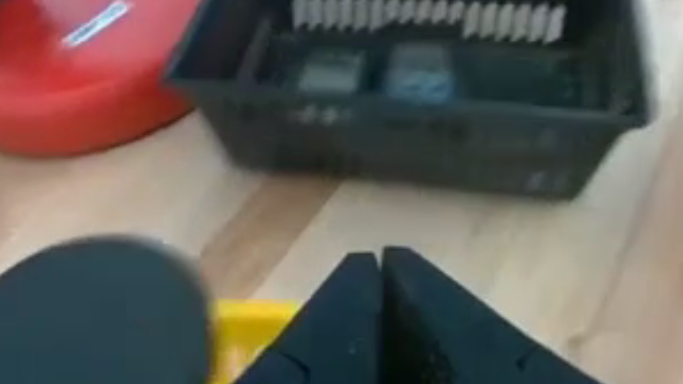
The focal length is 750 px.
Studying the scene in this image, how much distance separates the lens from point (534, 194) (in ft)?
0.863

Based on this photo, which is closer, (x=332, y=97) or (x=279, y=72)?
(x=332, y=97)

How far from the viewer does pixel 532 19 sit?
1.022 feet

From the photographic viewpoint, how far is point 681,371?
8.81 inches

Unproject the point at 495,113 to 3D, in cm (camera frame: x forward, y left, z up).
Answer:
(22.5, -4.6, 2.4)

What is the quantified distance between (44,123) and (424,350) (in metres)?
0.246

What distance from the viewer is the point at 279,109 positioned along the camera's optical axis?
24.5cm

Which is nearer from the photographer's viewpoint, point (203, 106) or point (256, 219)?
point (203, 106)

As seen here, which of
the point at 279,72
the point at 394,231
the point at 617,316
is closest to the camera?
the point at 617,316

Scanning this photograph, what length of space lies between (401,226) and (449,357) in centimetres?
19.3

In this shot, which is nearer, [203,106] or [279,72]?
[203,106]

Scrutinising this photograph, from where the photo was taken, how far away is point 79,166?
0.295 meters

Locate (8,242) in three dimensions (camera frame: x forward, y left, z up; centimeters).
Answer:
(27.1, 12.3, -1.8)

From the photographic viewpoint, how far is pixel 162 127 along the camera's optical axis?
1.008ft

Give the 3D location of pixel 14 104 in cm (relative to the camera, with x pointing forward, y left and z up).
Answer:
(28.5, 12.8, 3.4)

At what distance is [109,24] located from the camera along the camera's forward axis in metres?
0.313

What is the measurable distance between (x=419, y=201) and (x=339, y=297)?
0.616 feet

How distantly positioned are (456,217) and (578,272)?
0.147 ft

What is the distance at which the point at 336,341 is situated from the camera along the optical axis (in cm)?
7.6

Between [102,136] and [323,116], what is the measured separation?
0.334 feet

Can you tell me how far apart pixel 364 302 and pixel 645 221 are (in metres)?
0.202

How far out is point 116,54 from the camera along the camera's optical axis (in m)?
0.300

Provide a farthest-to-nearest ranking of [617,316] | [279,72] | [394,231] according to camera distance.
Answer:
[279,72] → [394,231] → [617,316]
